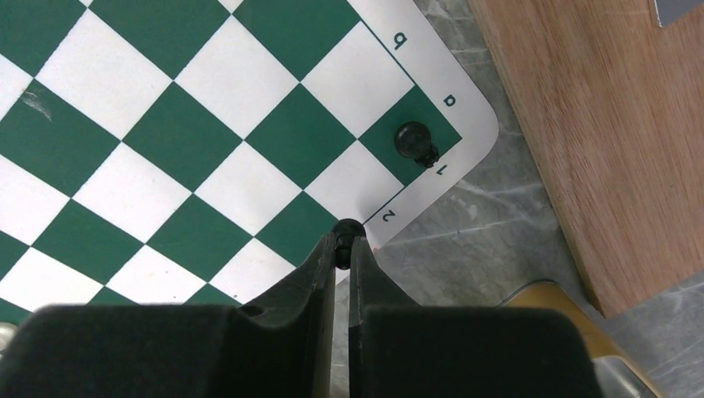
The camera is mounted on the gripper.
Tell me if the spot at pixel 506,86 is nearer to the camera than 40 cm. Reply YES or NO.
YES
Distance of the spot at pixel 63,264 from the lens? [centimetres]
~17.8 cm
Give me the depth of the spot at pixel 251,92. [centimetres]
~15.7 cm
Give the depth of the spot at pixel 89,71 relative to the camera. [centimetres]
~14.4 cm
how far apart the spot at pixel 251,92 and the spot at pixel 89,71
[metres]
~0.064 m
